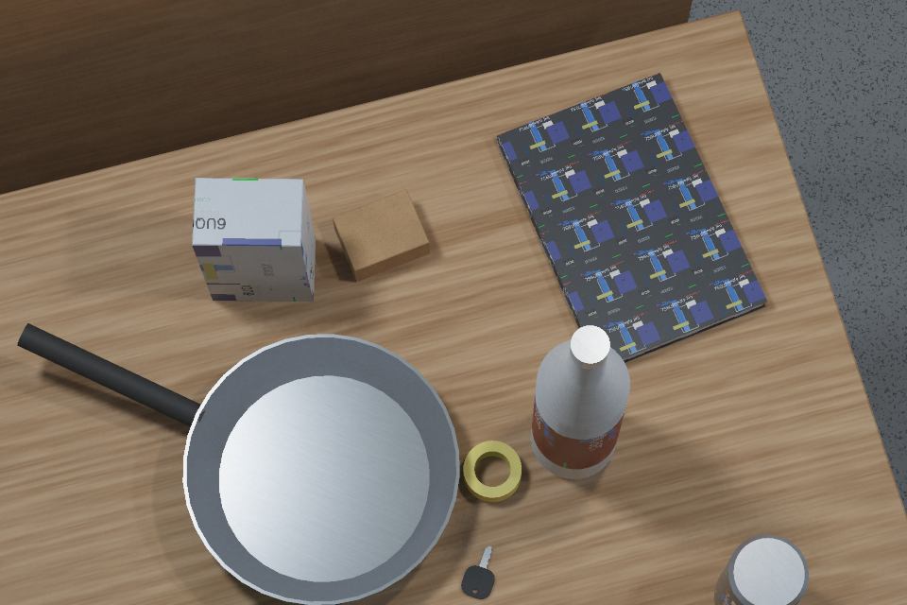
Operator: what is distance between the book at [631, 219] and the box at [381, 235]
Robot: About 23 centimetres.
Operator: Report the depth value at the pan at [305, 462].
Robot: About 201 centimetres.
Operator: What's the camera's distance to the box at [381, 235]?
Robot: About 204 centimetres.
